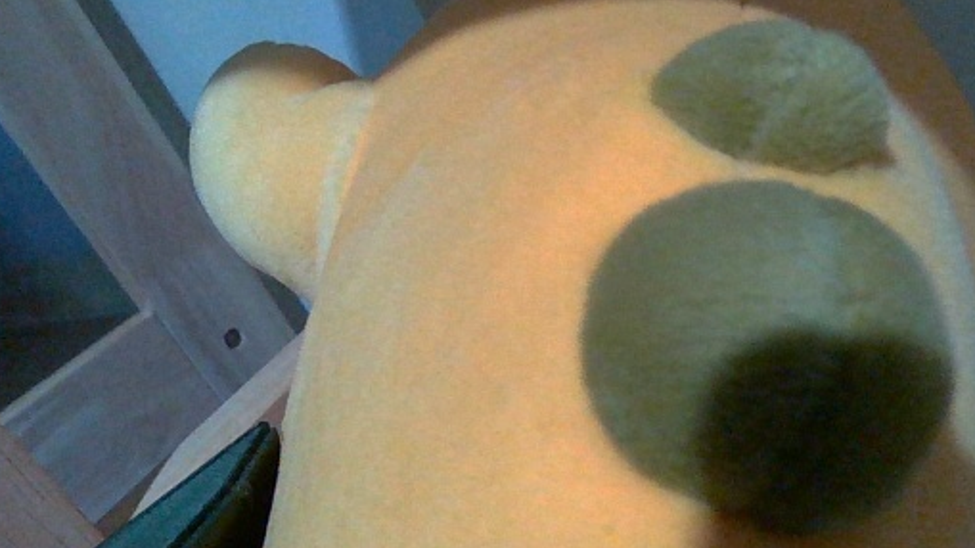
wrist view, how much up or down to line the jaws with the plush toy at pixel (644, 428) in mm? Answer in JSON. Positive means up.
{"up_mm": 31}
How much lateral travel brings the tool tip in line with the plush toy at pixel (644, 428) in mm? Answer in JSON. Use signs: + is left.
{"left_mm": -1}
